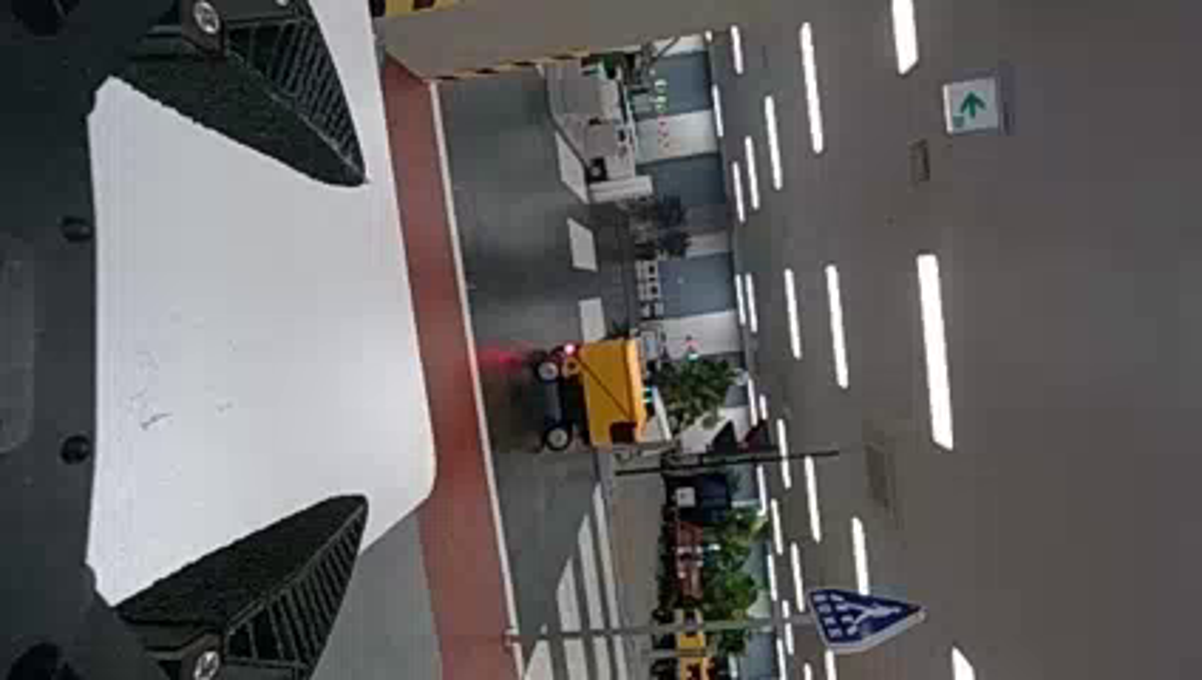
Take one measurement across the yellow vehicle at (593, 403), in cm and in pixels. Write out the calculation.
True span ~ 75.2 cm
Opposite edges: (586, 343), (599, 447)
Span in the image = sqrt((599 - 586)**2 + (447 - 343)**2) = 105 px
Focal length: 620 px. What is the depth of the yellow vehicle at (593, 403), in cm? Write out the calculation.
Distance from the camera = focal length * true span / span in the image = 620 * 75.2 / 105 = 444.0 cm
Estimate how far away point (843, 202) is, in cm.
584.4
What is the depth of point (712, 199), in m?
10.974
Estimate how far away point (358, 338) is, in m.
0.502
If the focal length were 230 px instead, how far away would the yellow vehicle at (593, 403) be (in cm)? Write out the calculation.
Distance from the camera = focal length * true span / span in the image = 230 * 75.2 / 105 = 164.7 cm
